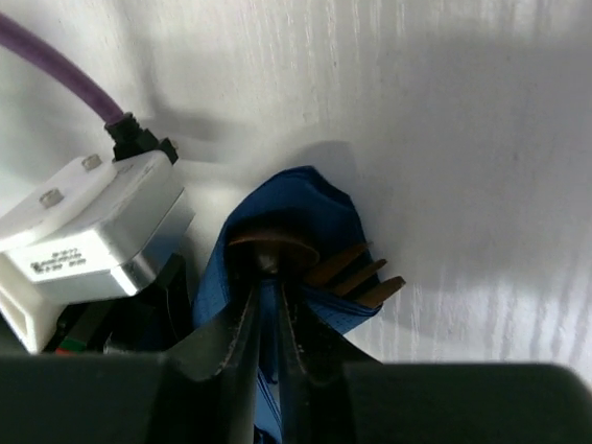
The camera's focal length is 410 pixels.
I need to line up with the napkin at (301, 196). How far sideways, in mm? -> right 10
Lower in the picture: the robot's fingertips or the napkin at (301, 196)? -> the robot's fingertips
